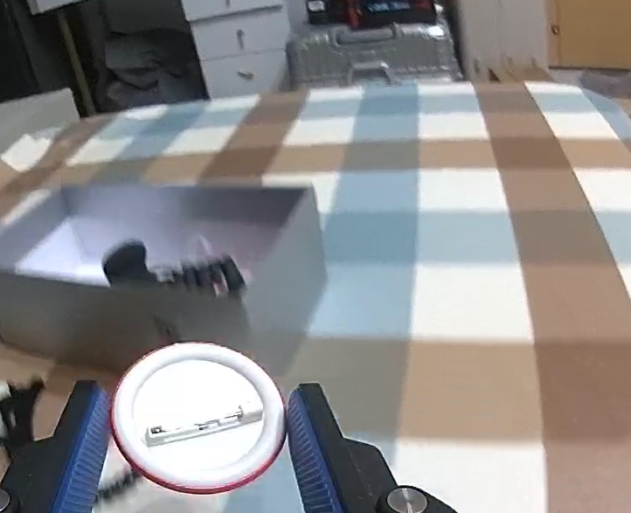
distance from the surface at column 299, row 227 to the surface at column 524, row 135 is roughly 0.288 m
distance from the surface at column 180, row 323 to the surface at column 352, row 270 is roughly 0.126 m
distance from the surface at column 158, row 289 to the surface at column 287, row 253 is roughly 0.063 m
